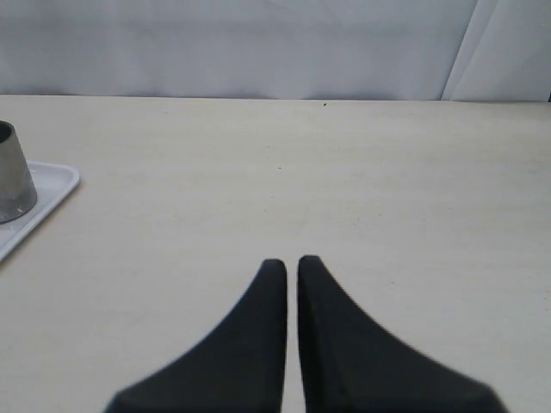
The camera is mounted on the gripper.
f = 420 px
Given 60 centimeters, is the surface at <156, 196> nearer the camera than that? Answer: Yes.
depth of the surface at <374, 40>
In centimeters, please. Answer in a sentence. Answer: The surface at <374, 40> lies at roughly 64.6 centimeters from the camera.
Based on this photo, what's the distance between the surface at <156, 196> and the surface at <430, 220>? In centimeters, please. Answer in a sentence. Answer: The straight-line distance between the surface at <156, 196> and the surface at <430, 220> is 29.2 centimeters.
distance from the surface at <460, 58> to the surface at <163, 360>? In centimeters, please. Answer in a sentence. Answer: The surface at <460, 58> and the surface at <163, 360> are 60.8 centimeters apart.
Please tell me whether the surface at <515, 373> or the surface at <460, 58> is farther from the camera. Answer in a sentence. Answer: Of the surface at <515, 373> and the surface at <460, 58>, the more distant from the viewpoint is the surface at <460, 58>.
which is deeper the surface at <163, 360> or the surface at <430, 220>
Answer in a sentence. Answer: As for the surface at <163, 360> and the surface at <430, 220>, the farther away is the surface at <430, 220>.
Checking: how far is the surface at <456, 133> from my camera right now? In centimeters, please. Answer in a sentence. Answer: Looking through the camera, the surface at <456, 133> is about 61.4 centimeters away.
